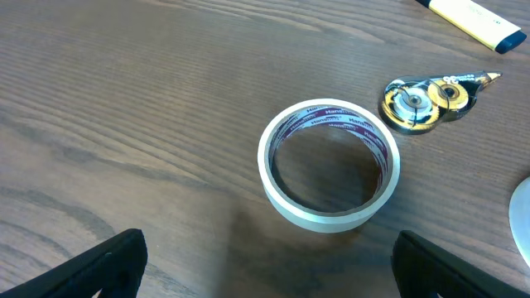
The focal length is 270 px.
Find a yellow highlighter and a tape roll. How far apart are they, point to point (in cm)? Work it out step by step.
Yellow highlighter: at (492, 30), depth ≈ 23.0 cm
Tape roll: at (335, 112), depth ≈ 19.6 cm
Difference in the image plane ≈ 16.3 cm
Depth difference = 23.0 − 19.6 = 3.4 cm
Straight-line distance = √(difference in the image plane² + depth difference²) = √(16.3² + 3.4²) = 16.7 cm
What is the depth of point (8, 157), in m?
0.225
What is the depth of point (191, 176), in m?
0.201
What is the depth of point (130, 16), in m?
0.306
